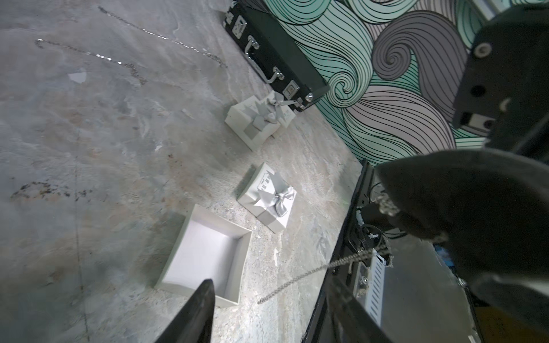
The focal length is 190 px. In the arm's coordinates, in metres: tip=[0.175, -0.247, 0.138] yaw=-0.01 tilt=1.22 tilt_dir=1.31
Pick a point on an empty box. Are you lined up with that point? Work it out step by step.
Empty box: at (204, 252)
Where the gripper would land if lowered straight down: (191, 310)
Error right in the image ≈ 0.001 m
Error up in the image ≈ 0.050 m
Image right, in the arm's axes = (cos(yaw), sin(yaw)) = (cos(-0.01), sin(-0.01)) = (1.000, -0.010)
Image up, in the arm's axes = (-sin(yaw), cos(yaw)) = (0.010, 1.000)
Move = error right × image right + error up × image up = 0.001 × (1.000, -0.010) + 0.050 × (0.010, 1.000) = (0.002, 0.050) m
New position = tip + move = (0.175, -0.247) + (0.002, 0.050) = (0.177, -0.197) m
Length of the move = √(0.002² + 0.050²) = 0.050 m
Lined up (within 0.02 m)? 0.050 ≥ 0.02, so no
